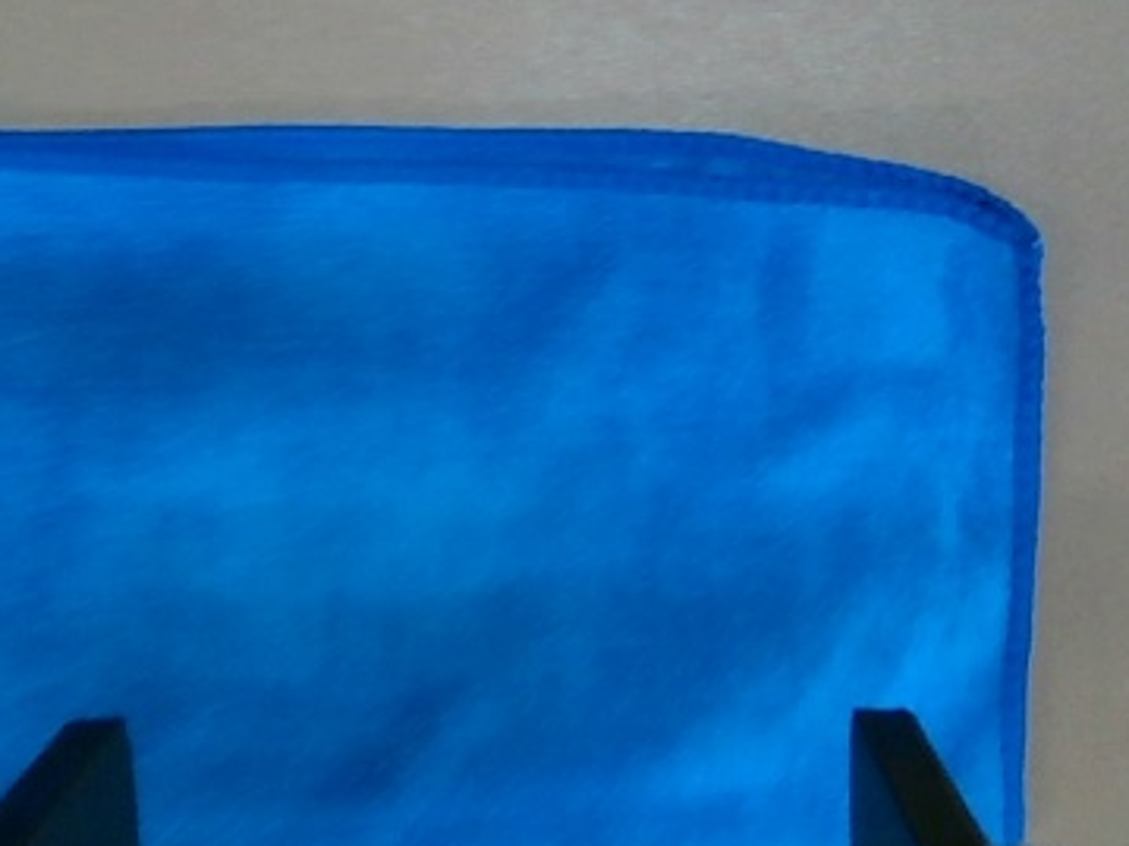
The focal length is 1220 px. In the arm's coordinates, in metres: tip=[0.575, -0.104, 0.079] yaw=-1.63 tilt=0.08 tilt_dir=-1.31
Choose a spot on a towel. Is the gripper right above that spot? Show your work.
Towel: at (485, 495)
Where the gripper would land: (487, 566)
Error right in the image ≈ -0.001 m
Error up in the image ≈ 0.014 m
Image right, in the arm's axes = (cos(yaw), sin(yaw)) = (cos(-1.63), sin(-1.63)) = (-0.059, -0.998)
Image up, in the arm's axes = (-sin(yaw), cos(yaw)) = (0.998, -0.059)
Move = error right * image right + error up * image up = -0.001 * (-0.059, -0.998) + 0.014 * (0.998, -0.059) = (0.014, 0.000) m
Target = tip + move = (0.575, -0.104) + (0.014, 0.000) = (0.589, -0.104) m
Length of the move = sqrt(0.014^2 + 0.000^2) = 0.014 m
Lined up (within 0.02 m)? 0.014 < 0.02, so yes
